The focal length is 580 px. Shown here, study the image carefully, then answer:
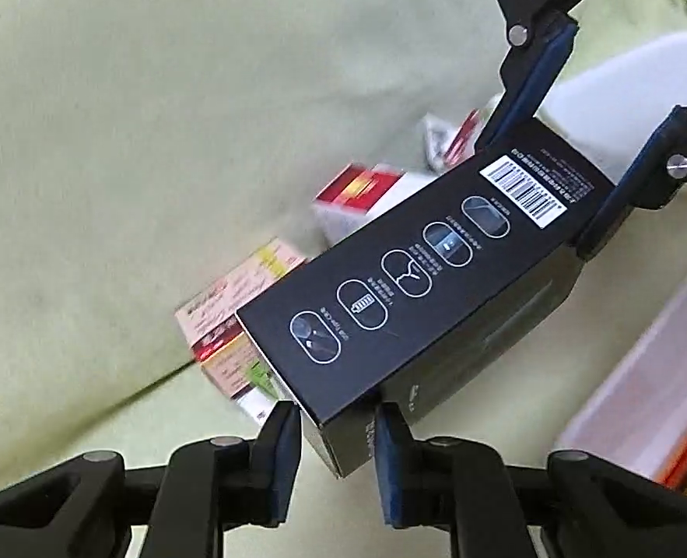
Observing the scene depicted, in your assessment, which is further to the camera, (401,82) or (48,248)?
(401,82)

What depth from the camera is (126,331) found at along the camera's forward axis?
1.423 ft

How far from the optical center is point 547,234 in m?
0.170

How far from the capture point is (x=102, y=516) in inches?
3.12

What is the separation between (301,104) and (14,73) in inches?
8.17

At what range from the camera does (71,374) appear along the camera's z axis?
42.6cm

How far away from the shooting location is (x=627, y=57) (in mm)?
573

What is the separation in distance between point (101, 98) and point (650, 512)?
370mm

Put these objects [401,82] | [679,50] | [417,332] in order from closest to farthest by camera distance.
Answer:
[417,332], [401,82], [679,50]

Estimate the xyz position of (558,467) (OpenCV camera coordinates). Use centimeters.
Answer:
(3.7, 3.3, 9.3)

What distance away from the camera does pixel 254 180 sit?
0.428m

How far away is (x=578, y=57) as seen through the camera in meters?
0.588

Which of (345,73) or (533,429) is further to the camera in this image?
(345,73)

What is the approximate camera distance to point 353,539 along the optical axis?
0.342 metres

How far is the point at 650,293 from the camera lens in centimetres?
37.5

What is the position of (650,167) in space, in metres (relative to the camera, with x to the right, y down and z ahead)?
(0.086, -0.031, 0.145)

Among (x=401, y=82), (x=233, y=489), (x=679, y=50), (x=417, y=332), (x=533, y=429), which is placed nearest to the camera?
(x=233, y=489)

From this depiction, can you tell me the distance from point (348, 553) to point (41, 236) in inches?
11.51

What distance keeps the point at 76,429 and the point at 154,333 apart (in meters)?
0.128

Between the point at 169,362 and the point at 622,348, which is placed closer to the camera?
the point at 622,348

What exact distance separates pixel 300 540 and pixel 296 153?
278 millimetres

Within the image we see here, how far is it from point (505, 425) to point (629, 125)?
1.067 ft

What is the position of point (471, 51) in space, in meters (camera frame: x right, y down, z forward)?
(0.113, -0.202, 0.483)
